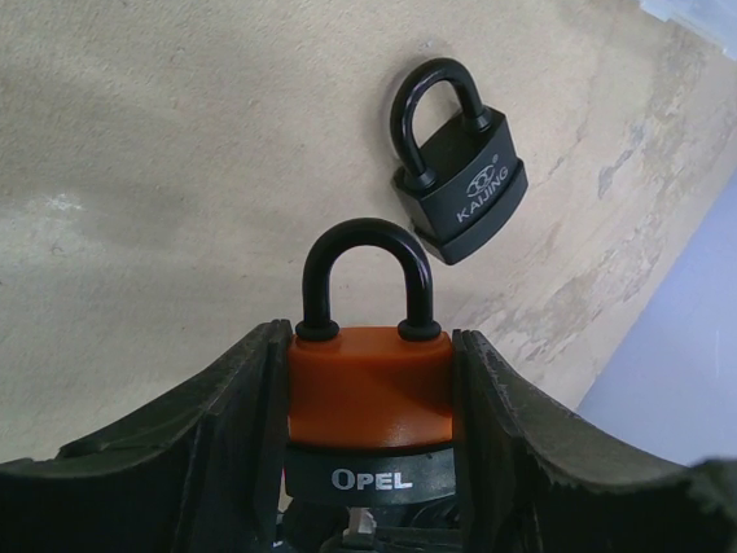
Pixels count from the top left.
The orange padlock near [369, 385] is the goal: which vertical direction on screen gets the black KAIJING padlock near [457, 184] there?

down

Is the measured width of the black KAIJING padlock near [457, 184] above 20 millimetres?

yes

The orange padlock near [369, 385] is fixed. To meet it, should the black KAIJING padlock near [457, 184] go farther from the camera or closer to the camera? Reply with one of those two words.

closer

